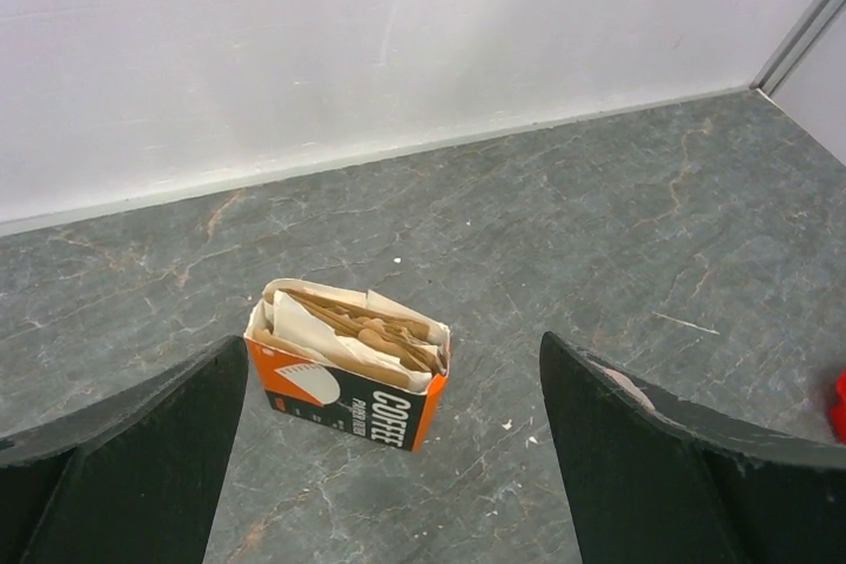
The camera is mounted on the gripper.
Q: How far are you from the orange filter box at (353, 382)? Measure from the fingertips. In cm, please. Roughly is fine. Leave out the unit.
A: 21
